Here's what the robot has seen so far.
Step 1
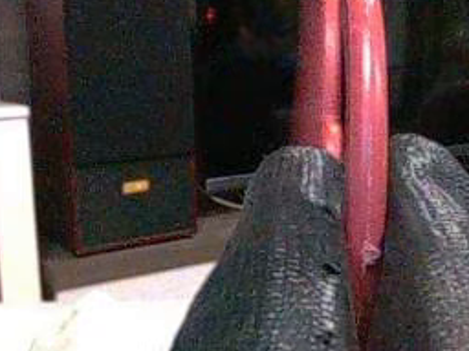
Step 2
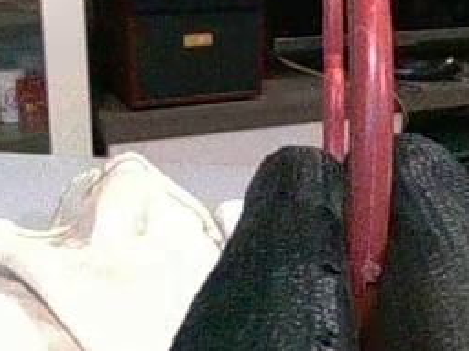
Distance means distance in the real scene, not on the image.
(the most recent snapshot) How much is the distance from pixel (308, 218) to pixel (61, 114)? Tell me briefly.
1114 millimeters or so.

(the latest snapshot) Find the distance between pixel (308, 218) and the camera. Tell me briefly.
Depth: 75 millimeters.

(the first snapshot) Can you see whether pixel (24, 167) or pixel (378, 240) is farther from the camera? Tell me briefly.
Pixel (24, 167) is deeper.

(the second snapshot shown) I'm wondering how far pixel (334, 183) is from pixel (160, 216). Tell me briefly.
My estimate is 358 millimeters.

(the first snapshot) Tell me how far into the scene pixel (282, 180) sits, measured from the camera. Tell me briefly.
Maybe 83 millimeters.

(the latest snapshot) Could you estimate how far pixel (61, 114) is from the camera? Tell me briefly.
Estimated at 1150 millimeters.

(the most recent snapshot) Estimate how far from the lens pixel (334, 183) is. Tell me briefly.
It's roughly 83 millimeters from the lens.

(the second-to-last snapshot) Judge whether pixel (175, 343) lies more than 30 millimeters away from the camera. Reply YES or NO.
YES

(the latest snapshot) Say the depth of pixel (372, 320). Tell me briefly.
Maybe 74 millimeters.

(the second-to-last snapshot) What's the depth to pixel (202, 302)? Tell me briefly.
Its depth is about 71 millimeters.

